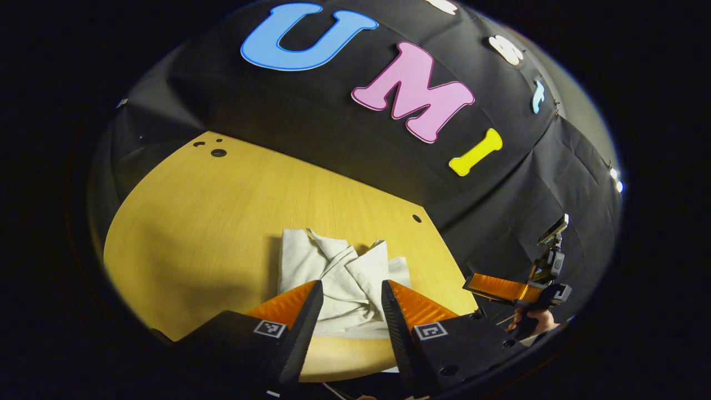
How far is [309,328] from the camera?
7.9 cm

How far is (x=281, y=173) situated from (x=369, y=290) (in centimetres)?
46.0

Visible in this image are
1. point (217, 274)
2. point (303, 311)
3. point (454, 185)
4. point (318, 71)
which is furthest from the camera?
point (454, 185)

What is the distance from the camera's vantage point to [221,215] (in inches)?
11.85

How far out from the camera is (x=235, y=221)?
31.1cm

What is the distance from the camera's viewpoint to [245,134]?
0.486 m

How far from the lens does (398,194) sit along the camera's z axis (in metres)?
0.790

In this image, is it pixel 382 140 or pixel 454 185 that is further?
pixel 454 185

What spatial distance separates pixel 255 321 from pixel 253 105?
22.90 inches

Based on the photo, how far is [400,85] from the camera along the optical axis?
38.5 cm

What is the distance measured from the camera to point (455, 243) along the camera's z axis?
936 mm

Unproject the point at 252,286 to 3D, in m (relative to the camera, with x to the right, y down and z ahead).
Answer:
(-0.168, 0.156, 0.226)

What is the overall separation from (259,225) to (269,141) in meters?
0.356

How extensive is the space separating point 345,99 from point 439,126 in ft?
1.039

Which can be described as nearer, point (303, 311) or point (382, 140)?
point (303, 311)

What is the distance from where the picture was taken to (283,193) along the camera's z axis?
46.3cm

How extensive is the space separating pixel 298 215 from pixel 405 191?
1.683 feet

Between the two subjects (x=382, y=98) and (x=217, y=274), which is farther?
(x=382, y=98)

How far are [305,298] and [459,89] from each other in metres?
0.652

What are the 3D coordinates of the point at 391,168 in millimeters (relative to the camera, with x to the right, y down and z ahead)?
(140, -148, 658)

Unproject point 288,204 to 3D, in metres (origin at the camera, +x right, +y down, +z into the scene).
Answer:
(-0.176, 0.006, 0.443)

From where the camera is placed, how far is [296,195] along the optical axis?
19.16 inches

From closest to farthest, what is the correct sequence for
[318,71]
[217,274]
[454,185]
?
[217,274], [318,71], [454,185]
